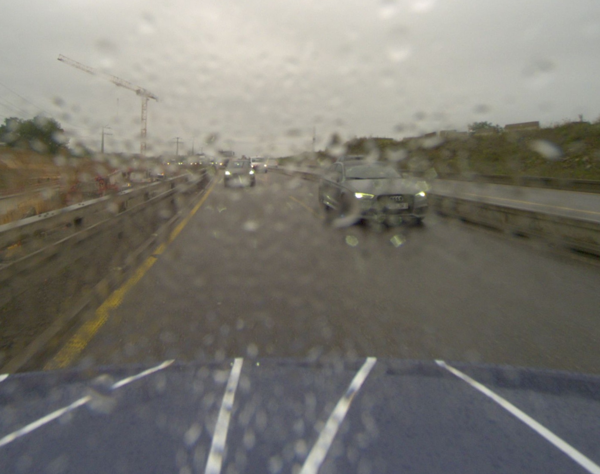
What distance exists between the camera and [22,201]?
63.8 meters

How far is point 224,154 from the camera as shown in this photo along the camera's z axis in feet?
219

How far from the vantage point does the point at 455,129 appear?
50.5m

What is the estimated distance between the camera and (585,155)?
1030 inches

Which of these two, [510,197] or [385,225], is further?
[510,197]

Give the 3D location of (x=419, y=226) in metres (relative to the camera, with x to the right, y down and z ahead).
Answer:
(2.62, -0.29, 9.63)

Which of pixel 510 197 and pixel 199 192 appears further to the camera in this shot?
pixel 199 192

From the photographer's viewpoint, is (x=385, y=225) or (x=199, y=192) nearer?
(x=385, y=225)

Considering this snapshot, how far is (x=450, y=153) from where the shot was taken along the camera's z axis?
39257mm

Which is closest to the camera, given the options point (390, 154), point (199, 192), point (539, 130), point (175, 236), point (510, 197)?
point (175, 236)

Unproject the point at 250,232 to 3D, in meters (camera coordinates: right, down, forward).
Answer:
(-1.17, -0.10, 8.79)

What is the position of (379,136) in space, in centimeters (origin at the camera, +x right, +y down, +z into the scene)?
(1250, -1660, 6533)

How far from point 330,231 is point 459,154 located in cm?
3319

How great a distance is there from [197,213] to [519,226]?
319 inches

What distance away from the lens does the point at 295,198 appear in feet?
50.9

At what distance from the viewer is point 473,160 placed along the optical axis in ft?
110

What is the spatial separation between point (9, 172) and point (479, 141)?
3190 inches

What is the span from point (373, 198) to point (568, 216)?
5.14 m

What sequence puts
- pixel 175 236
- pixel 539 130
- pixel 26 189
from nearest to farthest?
pixel 175 236 < pixel 539 130 < pixel 26 189

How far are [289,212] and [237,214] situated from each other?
156 cm

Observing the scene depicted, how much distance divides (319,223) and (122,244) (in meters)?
4.76

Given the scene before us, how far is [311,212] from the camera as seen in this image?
39.3 feet

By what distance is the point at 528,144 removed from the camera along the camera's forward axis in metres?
32.2
